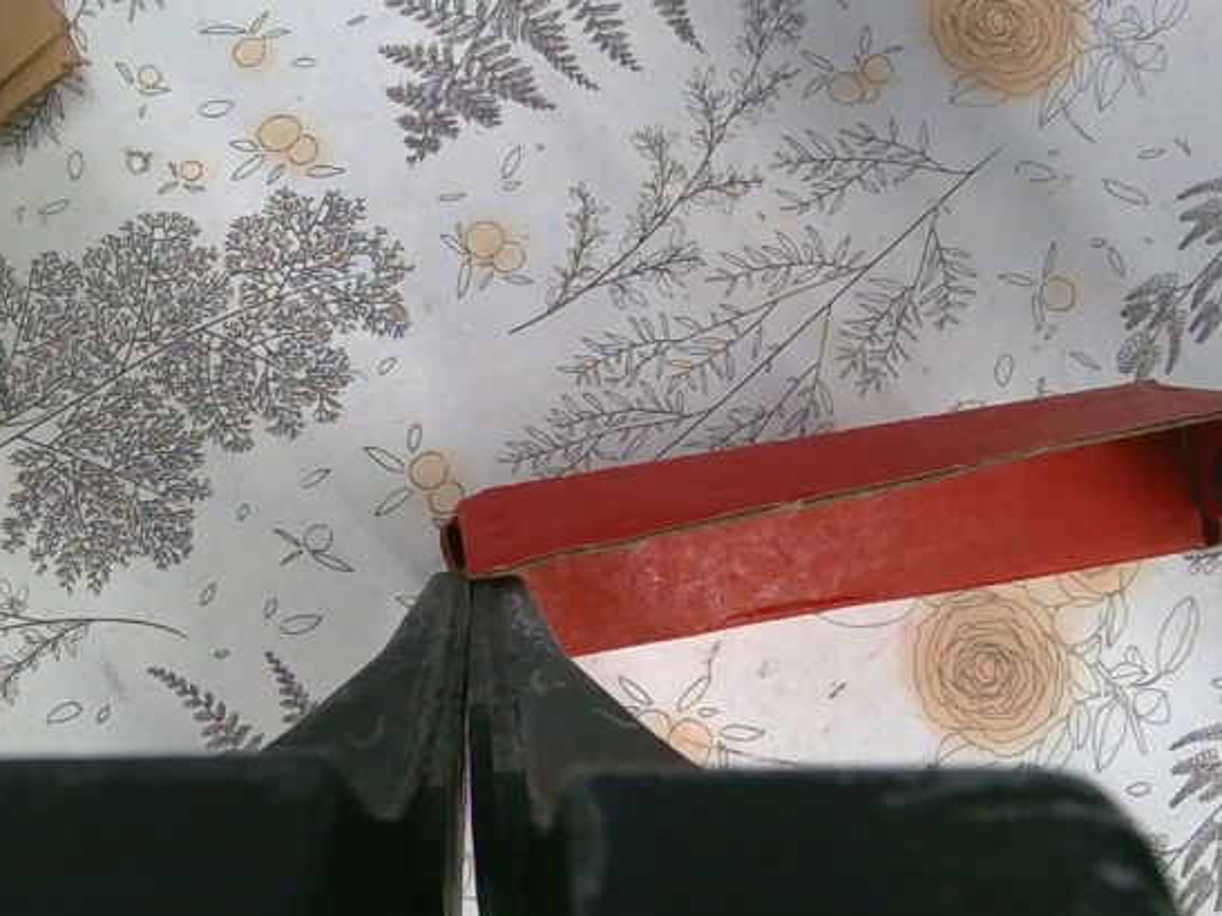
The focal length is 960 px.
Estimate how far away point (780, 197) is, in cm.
24.9
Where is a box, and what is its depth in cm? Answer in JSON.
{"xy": [1055, 485], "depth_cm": 15.1}
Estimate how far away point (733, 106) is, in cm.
25.2
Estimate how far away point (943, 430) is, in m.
0.153
